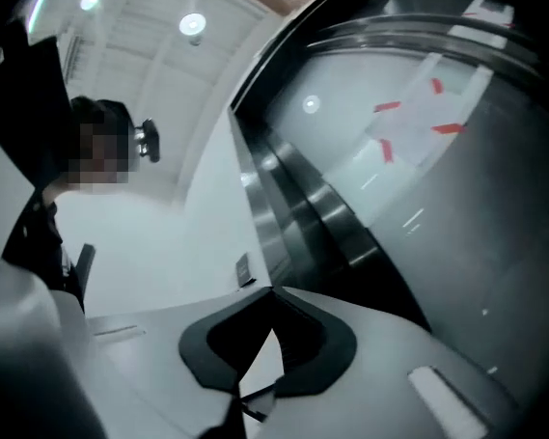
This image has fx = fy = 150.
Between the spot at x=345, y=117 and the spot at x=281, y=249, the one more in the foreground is the spot at x=281, y=249.
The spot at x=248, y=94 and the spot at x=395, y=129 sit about 121.4 cm from each other.
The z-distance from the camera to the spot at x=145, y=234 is 276.7 cm.
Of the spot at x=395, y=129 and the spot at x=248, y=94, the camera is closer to the spot at x=395, y=129.
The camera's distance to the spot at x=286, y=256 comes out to 26.2 cm.
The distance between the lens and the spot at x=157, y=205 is 347.3 cm.
